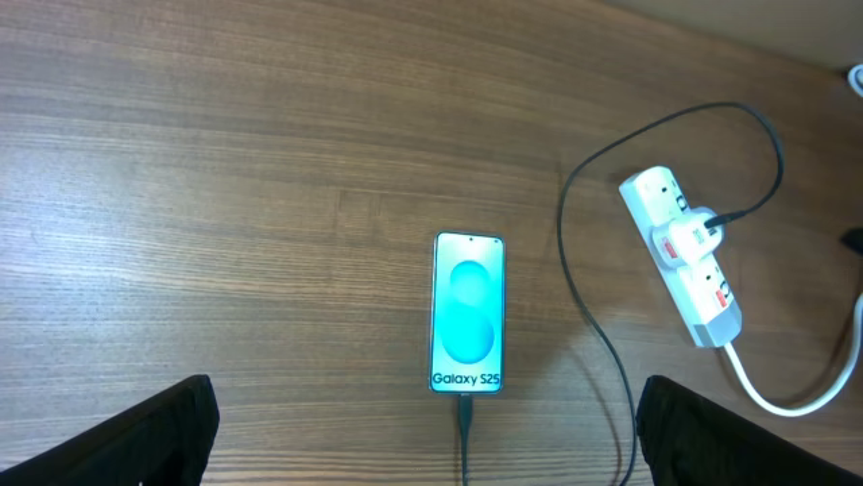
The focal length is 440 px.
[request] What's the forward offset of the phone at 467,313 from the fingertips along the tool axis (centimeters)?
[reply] About 26.7 cm
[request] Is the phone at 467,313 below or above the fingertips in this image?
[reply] Above
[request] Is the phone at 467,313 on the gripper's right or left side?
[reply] Right
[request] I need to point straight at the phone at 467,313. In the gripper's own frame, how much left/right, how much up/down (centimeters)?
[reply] Right by 3.3 cm and down by 16.6 cm
